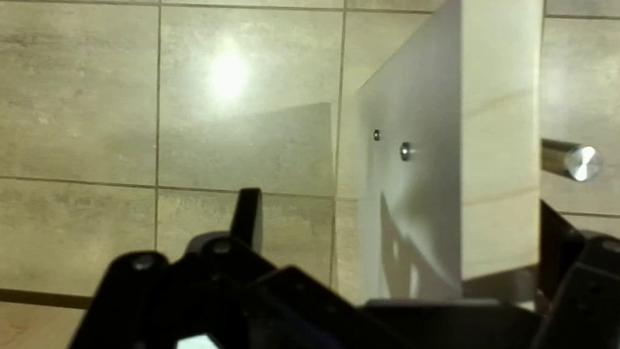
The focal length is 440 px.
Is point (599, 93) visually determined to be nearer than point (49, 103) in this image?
Yes

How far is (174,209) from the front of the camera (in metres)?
0.88

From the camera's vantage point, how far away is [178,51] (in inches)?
33.14

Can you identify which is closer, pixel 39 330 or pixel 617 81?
pixel 39 330

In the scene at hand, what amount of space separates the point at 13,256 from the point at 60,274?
10.7 centimetres

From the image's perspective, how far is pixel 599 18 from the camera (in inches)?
31.32

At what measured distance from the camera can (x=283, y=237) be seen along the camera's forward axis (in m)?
0.88

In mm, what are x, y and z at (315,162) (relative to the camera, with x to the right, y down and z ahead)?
(10, -24, 856)

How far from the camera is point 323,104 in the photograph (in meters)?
0.84

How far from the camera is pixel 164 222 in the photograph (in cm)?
88.7

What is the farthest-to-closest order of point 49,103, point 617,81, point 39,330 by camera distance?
point 49,103 > point 617,81 > point 39,330

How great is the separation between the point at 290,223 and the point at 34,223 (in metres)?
0.53

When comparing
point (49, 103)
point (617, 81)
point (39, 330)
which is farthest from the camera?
point (49, 103)

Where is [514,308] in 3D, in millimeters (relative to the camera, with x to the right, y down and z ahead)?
(44, 29, 98)

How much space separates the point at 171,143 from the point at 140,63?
165 mm

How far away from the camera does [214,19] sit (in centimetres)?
83.0

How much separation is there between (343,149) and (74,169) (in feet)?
1.77

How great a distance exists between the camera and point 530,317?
0.314 ft

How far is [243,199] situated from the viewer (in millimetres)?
144

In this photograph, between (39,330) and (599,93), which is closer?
(39,330)

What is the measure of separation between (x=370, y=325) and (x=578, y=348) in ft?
0.11

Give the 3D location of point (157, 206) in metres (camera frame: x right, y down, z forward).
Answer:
(-0.304, 0.064, 0.884)
